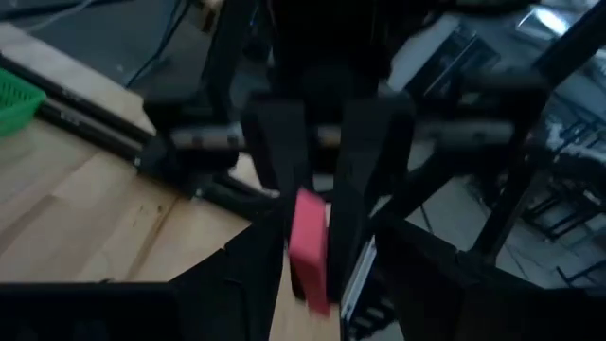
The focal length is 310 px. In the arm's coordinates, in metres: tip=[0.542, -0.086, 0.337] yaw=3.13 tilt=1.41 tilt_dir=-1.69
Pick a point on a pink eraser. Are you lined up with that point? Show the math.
Pink eraser: pixel (308, 232)
Where the gripper would land if lowered straight down: (332, 227)
Offset right in the picture ≈ -0.012 m
Offset up in the picture ≈ -0.012 m
Picture right, in the arm's axes = (cos(yaw), sin(yaw)) = (cos(3.13), sin(3.13)) = (-1.000, 0.012)
Picture up, in the arm's axes = (-sin(yaw), cos(yaw)) = (-0.012, -1.000)
Move = offset right × picture right + offset up × picture up = -0.012 × (-1.000, 0.012) + (-0.012) × (-0.012, -1.000) = (0.012, 0.012) m
New position = tip + move = (0.542, -0.086) + (0.012, 0.012) = (0.554, -0.074) m
Length of the move = √(0.012² + 0.012²) = 0.017 m
Lined up (within 0.02 m)? 0.017 < 0.02, so yes
